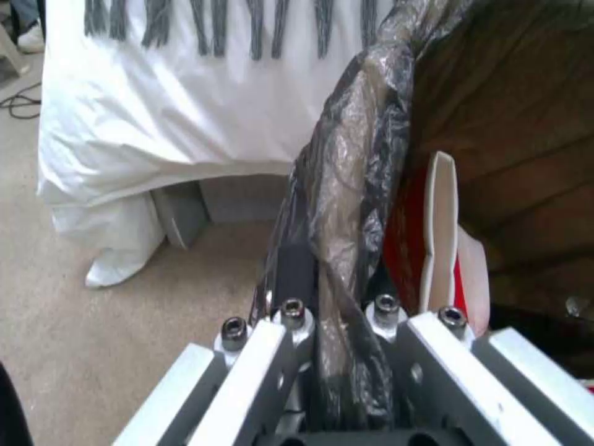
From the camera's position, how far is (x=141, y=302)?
674 millimetres

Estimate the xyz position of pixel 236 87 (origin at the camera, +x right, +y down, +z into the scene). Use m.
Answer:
(-0.088, -0.153, 0.449)

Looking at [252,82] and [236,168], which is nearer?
[252,82]

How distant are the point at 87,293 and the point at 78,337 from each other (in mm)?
86

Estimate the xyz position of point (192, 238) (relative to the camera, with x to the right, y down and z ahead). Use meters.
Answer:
(-0.257, 0.026, 0.748)

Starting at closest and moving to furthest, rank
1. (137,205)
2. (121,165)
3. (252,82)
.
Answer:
(252,82) < (121,165) < (137,205)

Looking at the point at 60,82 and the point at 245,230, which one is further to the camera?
the point at 245,230

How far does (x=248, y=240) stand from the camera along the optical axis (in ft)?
2.467

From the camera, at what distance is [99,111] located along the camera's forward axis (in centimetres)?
48.0

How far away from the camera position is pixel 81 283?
2.316ft

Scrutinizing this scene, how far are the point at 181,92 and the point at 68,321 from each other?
0.486 m

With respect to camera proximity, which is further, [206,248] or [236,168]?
[206,248]

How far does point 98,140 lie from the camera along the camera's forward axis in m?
0.494

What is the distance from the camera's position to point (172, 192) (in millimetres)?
661

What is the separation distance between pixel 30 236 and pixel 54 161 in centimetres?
39.7

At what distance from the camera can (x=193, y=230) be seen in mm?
742

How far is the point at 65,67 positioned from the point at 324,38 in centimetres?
40.8

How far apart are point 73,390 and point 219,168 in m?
0.433

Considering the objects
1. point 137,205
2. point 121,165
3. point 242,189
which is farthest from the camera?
point 242,189

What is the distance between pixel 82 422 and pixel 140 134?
40.7 centimetres

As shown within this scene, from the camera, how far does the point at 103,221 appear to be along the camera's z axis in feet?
1.976

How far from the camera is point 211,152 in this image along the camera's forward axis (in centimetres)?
51.5

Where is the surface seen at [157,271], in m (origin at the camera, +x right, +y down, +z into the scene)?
(-0.331, 0.083, 0.717)
